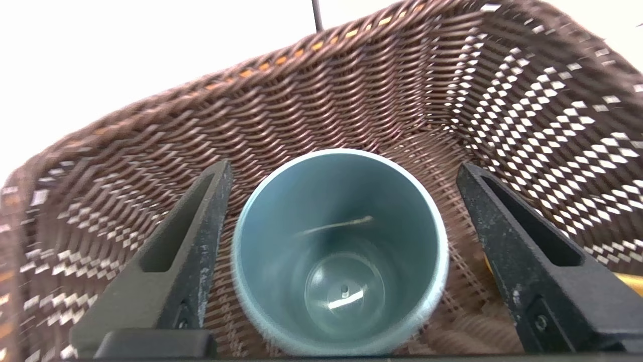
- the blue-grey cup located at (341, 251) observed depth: 195 mm.
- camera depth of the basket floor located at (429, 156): 244 mm.
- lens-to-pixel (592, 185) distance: 168 mm.
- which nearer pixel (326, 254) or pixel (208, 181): Pixel (208, 181).
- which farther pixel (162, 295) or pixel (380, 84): Pixel (380, 84).
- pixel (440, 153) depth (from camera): 243 mm.
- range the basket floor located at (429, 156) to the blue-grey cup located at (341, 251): 105 mm.
